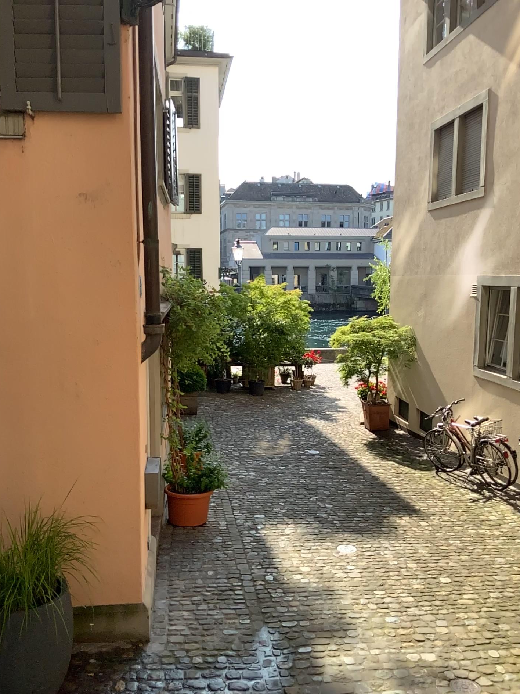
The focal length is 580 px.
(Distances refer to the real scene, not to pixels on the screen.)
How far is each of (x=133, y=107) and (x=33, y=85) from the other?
60 cm

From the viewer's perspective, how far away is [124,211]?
12.3 feet

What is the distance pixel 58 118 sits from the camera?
12.0ft

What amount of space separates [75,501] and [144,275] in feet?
5.23

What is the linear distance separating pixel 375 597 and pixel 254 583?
0.99m

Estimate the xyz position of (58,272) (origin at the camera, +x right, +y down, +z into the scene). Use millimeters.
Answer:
(-1296, -480, 3762)

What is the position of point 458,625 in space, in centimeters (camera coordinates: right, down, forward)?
(146, 206, 433)

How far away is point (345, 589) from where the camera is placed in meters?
4.79

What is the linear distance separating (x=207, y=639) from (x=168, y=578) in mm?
893

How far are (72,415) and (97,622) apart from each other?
1.46 meters

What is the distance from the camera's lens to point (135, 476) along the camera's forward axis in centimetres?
405

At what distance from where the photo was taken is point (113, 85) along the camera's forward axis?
11.9 ft

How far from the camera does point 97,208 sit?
147 inches

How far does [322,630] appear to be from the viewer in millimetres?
4241

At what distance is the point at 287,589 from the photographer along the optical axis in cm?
479

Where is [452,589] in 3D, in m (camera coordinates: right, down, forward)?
(1.59, 1.99, 4.82)

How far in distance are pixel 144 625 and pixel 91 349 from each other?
197 centimetres

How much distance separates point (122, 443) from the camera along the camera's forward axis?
394cm
